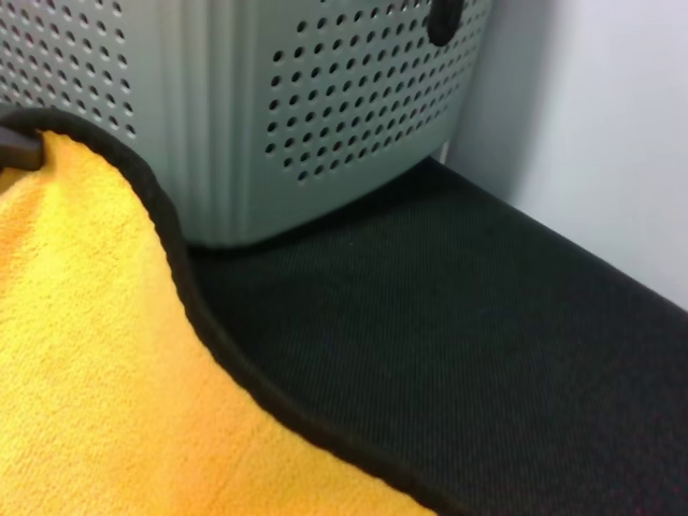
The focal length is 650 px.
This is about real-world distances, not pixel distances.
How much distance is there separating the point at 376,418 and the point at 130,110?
0.515 ft

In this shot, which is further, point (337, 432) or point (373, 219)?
point (373, 219)

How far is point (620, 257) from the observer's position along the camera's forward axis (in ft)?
1.23

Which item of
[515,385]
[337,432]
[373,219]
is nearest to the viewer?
[337,432]

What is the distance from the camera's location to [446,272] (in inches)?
12.39

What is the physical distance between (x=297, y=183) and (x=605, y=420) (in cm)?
16.2

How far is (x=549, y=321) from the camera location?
0.973 feet

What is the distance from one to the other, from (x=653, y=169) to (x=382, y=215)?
145mm

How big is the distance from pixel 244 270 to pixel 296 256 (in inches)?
1.06

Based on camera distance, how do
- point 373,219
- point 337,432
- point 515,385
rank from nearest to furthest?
point 337,432, point 515,385, point 373,219

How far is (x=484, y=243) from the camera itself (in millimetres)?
340

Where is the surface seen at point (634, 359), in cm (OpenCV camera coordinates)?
(12.3, 4.3, 28.6)

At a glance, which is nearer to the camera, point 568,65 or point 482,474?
point 482,474

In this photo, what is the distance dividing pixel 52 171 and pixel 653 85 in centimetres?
28.8

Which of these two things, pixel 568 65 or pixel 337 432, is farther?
pixel 568 65

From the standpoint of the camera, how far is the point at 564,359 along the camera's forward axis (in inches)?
10.95

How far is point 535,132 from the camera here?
393 millimetres

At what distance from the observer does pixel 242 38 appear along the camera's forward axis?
0.23 meters

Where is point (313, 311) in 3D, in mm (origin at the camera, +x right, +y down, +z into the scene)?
(-16, 22, 278)

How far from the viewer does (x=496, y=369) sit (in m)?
0.27

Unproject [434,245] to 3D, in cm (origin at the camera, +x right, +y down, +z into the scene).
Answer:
(4.3, -0.7, 33.1)

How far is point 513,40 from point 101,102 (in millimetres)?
238

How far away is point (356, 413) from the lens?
0.777 feet
